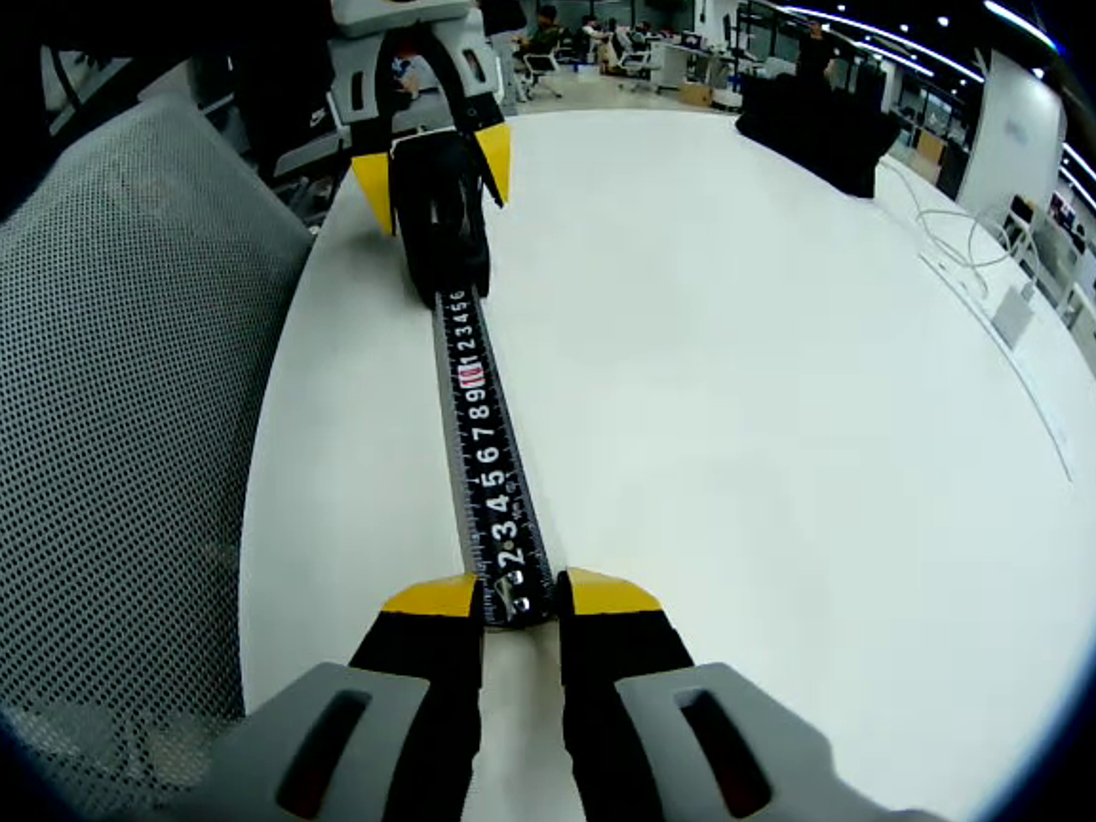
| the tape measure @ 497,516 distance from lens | 13.5 centimeters |
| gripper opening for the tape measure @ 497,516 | 2.5 centimeters |
